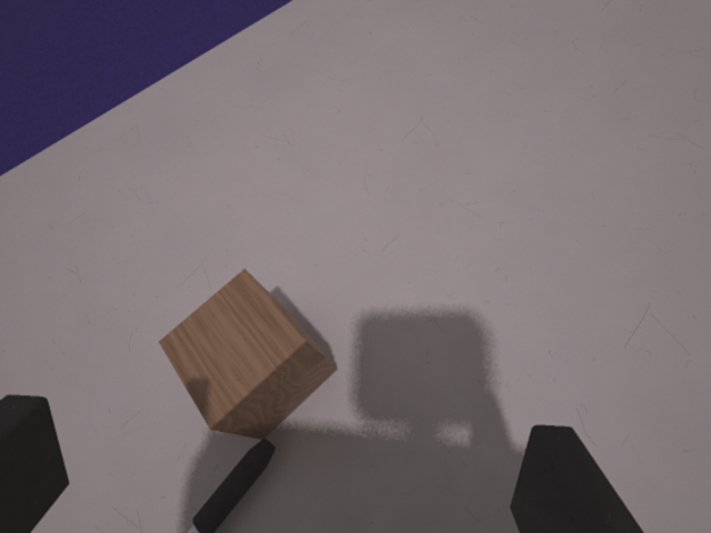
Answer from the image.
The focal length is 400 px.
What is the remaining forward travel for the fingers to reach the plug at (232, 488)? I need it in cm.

5.2

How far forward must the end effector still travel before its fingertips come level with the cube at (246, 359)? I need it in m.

0.059

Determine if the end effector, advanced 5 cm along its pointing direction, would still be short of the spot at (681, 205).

Yes

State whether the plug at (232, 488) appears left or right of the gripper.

left

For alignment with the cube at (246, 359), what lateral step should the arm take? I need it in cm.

left: 2.7

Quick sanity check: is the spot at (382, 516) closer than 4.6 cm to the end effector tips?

No

